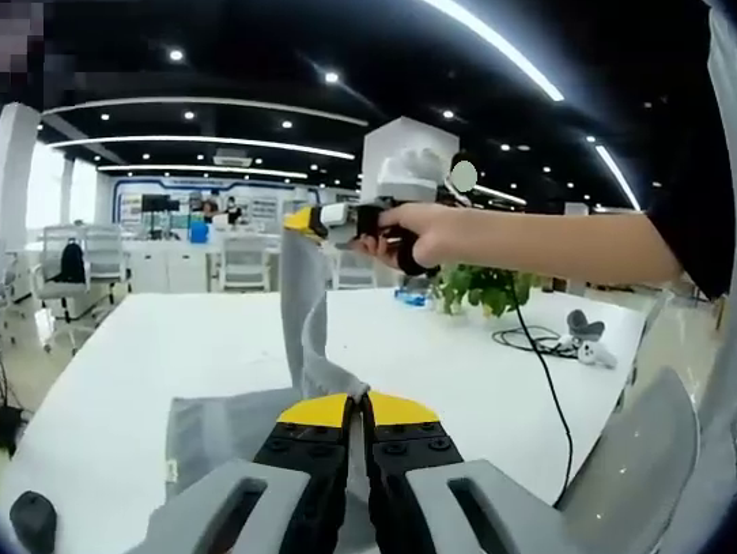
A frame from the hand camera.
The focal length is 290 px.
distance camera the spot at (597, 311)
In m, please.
about 1.19 metres
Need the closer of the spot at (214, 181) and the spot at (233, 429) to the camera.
the spot at (233, 429)
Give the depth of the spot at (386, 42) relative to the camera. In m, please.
about 2.34 metres
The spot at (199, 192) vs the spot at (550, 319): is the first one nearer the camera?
no
